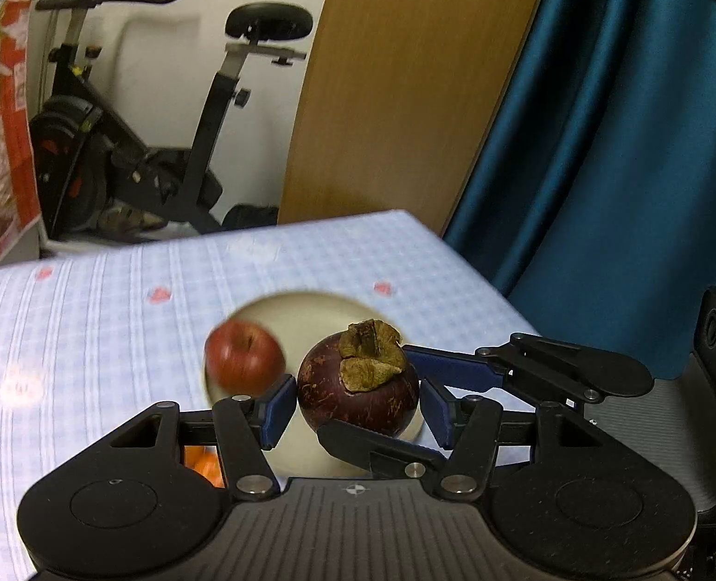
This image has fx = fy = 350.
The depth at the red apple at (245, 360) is 253 mm.
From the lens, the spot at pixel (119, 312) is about 306 mm away.
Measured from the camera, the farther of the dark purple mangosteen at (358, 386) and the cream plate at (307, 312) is the cream plate.
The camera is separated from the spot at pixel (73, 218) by 900 mm.
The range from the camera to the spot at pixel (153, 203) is 914 mm.
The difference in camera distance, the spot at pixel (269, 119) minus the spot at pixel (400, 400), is 928 mm.
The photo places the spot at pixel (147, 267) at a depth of 366 mm.
